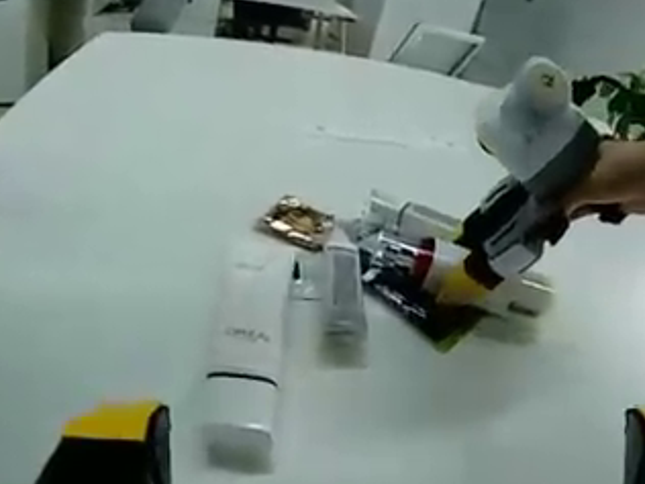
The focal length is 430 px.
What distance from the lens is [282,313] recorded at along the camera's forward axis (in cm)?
29.4

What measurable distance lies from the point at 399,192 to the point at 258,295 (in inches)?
10.78

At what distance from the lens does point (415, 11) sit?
2614mm

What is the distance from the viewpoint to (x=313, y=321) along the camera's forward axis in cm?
31.9

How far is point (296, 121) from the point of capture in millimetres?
634

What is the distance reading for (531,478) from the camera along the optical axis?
226mm

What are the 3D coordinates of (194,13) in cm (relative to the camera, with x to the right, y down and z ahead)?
(-72.1, -117.5, 198.4)

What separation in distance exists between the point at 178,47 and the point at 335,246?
2.583 ft

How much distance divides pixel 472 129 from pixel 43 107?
779mm

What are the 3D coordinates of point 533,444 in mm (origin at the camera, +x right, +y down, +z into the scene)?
(139, 143, 249)

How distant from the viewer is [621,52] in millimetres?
2149

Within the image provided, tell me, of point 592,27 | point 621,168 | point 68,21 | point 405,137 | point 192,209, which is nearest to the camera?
point 621,168

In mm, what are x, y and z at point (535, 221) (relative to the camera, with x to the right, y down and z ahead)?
(144, -13, 267)

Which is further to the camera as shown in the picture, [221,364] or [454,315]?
[454,315]

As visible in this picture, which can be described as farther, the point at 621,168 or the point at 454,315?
the point at 454,315

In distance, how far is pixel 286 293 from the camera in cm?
31.9

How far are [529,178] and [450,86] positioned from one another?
0.97 metres

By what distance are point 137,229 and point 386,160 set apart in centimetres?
35.1

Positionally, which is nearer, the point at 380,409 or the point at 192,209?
the point at 380,409

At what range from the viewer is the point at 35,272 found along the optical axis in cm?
29.1

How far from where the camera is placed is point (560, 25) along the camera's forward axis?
260.6 cm

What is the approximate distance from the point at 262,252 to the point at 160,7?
1.94 m

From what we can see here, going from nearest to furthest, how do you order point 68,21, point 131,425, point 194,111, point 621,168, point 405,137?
point 131,425
point 621,168
point 194,111
point 405,137
point 68,21
